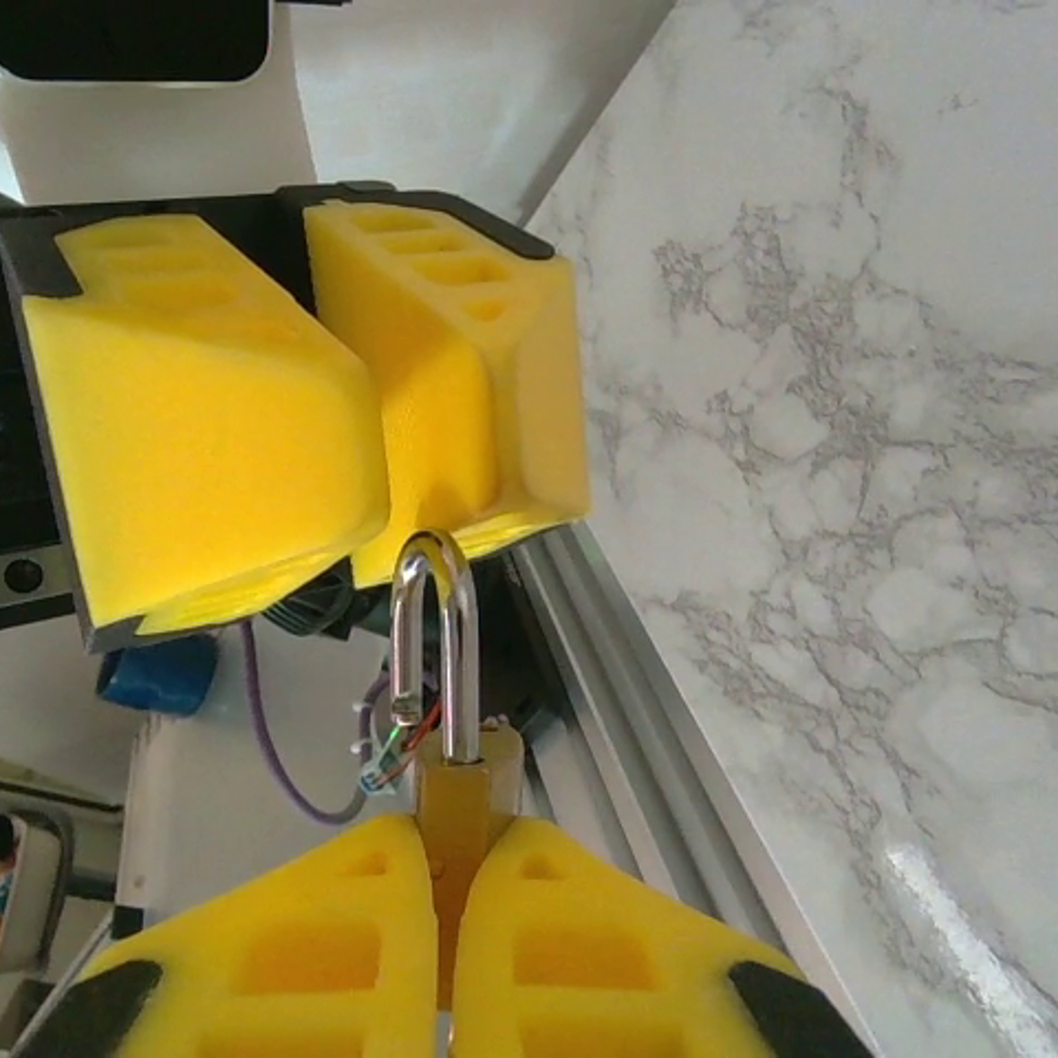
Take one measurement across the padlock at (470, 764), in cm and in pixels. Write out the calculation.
Actual size ≈ 1.1 cm
Edges: (417, 773), (523, 757)
Apparent size = √((523 - 417)² + (773 - 757)²) = 107 px
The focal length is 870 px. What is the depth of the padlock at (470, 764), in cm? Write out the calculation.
Depth = focal length · actual size / apparent size = 870 · 1.1 / 107 = 8.9 cm
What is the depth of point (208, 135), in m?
0.145
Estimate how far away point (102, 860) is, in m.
1.973
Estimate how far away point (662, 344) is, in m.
0.412
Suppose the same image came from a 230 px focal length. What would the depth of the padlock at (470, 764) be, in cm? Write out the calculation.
Depth = focal length · actual size / apparent size = 230 · 1.1 / 107 = 2.4 cm
